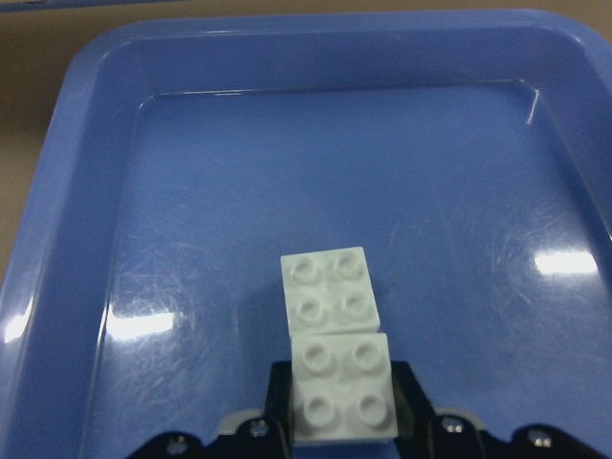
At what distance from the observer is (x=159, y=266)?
7.41 inches

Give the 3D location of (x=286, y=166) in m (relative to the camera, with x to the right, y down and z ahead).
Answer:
(-0.012, -0.029, 0.217)

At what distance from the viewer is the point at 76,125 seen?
193 millimetres

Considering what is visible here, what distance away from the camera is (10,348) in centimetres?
13.9

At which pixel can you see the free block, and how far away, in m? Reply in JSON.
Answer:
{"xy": [328, 292], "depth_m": 0.159}

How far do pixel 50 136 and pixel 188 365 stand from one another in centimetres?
11.4

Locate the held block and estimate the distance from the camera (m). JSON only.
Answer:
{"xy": [342, 393], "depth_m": 0.140}

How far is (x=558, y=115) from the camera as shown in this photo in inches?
9.08

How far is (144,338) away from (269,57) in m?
0.151

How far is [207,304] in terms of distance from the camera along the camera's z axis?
0.588ft

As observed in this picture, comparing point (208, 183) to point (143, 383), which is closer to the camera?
point (143, 383)

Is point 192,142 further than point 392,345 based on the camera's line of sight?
Yes

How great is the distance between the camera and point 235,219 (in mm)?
201

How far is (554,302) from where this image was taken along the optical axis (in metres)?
0.181

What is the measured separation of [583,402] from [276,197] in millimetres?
147

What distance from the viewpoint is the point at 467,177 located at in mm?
215

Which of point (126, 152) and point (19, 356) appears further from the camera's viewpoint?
point (126, 152)

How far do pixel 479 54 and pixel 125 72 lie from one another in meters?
0.187

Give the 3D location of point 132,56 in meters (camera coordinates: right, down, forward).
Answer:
(-0.091, -0.086, 0.223)
